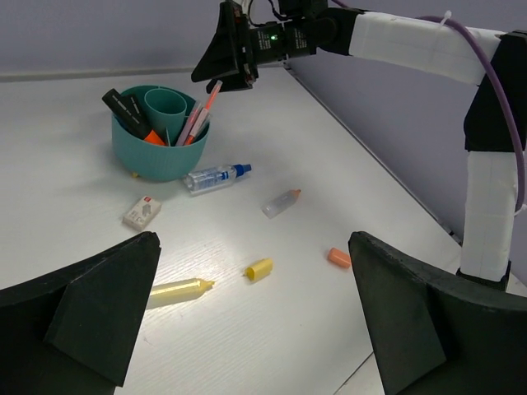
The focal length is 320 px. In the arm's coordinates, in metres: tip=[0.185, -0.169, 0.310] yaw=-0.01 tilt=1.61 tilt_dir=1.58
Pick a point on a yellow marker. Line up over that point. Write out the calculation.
Yellow marker: pixel (262, 267)
Where the gripper would land: (168, 383)
Offset right in the image ≈ 0.105 m
Offset up in the image ≈ 0.160 m
Image right, in the arm's axes = (cos(yaw), sin(yaw)) = (cos(-0.01), sin(-0.01)) = (1.000, -0.010)
Image up, in the arm's axes = (-sin(yaw), cos(yaw)) = (0.010, 1.000)
Move = offset right × image right + offset up × image up = 0.105 × (1.000, -0.010) + 0.160 × (0.010, 1.000) = (0.107, 0.159) m
New position = tip + move = (0.185, -0.169) + (0.107, 0.159) = (0.292, -0.010) m
Length of the move = √(0.107² + 0.159²) = 0.192 m
Lined up already (within 0.02 m)? 0.192 ≥ 0.02, so no
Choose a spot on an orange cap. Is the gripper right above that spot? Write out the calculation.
Orange cap: pixel (339, 258)
Where the gripper would land: (168, 383)
Offset right in the image ≈ 0.249 m
Offset up in the image ≈ 0.208 m
Image right, in the arm's axes = (cos(yaw), sin(yaw)) = (cos(-0.01), sin(-0.01)) = (1.000, -0.010)
Image up, in the arm's axes = (-sin(yaw), cos(yaw)) = (0.010, 1.000)
Move = offset right × image right + offset up × image up = 0.249 × (1.000, -0.010) + 0.208 × (0.010, 1.000) = (0.251, 0.206) m
New position = tip + move = (0.185, -0.169) + (0.251, 0.206) = (0.436, 0.037) m
Length of the move = √(0.251² + 0.206²) = 0.325 m
Lined up (within 0.02 m)? 0.325 ≥ 0.02, so no
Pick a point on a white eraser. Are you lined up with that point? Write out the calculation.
White eraser: pixel (146, 207)
Where the gripper would land: (168, 383)
Offset right in the image ≈ -0.077 m
Offset up in the image ≈ 0.223 m
Image right, in the arm's axes = (cos(yaw), sin(yaw)) = (cos(-0.01), sin(-0.01)) = (1.000, -0.010)
Image up, in the arm's axes = (-sin(yaw), cos(yaw)) = (0.010, 1.000)
Move = offset right × image right + offset up × image up = -0.077 × (1.000, -0.010) + 0.223 × (0.010, 1.000) = (-0.075, 0.224) m
New position = tip + move = (0.185, -0.169) + (-0.075, 0.224) = (0.110, 0.055) m
Length of the move = √((-0.075)² + 0.224²) = 0.236 m
Lined up (within 0.02 m)? 0.236 ≥ 0.02, so no
